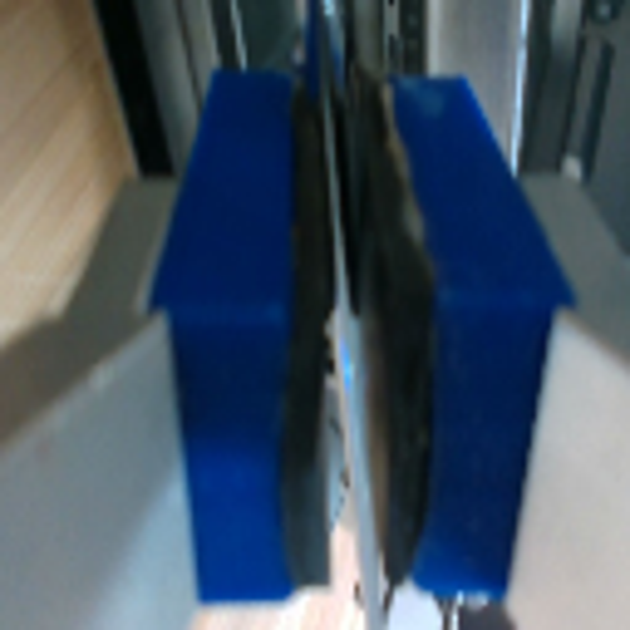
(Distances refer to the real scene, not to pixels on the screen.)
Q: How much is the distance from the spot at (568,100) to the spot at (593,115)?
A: roughly 1.3 centimeters
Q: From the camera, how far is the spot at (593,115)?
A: roughly 23.1 centimeters
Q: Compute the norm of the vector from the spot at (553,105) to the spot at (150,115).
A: roughly 14.5 centimeters
